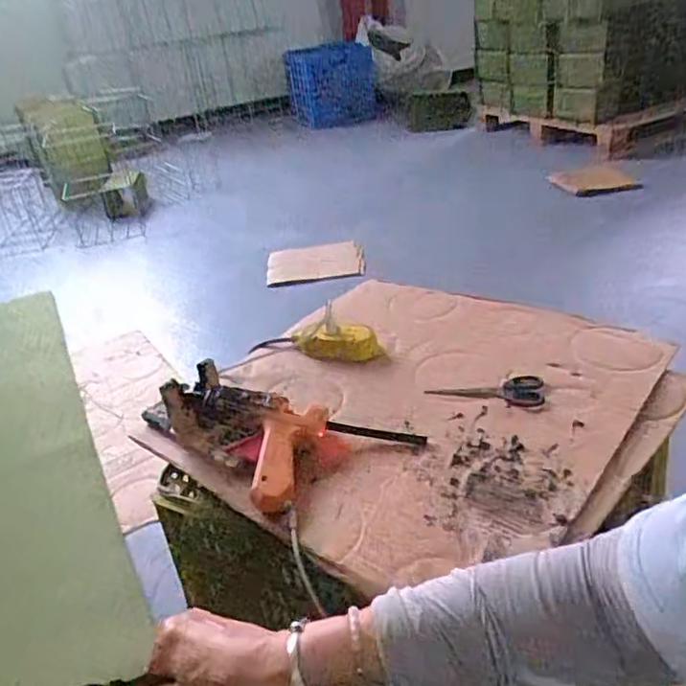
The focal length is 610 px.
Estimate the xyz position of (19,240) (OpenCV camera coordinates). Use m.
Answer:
(-1.382, -0.436, 2.606)

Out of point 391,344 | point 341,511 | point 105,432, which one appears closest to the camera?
point 341,511

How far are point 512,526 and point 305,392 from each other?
340 mm

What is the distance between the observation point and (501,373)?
2.762 feet

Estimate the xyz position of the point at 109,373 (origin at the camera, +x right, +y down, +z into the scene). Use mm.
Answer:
(-616, 80, 1611)

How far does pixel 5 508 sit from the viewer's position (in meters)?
1.291

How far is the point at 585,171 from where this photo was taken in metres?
2.298

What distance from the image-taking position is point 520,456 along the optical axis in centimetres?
70.2

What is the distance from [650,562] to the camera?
328 millimetres

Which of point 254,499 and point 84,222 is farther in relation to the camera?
point 84,222

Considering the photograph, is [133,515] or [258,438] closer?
[258,438]

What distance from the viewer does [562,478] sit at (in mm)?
668

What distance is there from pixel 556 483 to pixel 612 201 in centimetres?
200.6

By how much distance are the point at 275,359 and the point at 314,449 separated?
24.3 centimetres

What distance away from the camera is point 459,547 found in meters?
0.610

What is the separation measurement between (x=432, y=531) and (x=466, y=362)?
30.8 cm

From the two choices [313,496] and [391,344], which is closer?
[313,496]

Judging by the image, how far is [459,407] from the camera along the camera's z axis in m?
0.793

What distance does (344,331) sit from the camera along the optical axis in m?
0.930

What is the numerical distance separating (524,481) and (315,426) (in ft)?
0.839

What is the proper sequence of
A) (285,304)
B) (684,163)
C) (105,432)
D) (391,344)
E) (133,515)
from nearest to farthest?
(391,344) → (133,515) → (105,432) → (285,304) → (684,163)

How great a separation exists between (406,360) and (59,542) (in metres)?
0.896

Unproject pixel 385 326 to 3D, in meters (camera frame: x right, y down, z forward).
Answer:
(0.067, -0.027, 0.966)
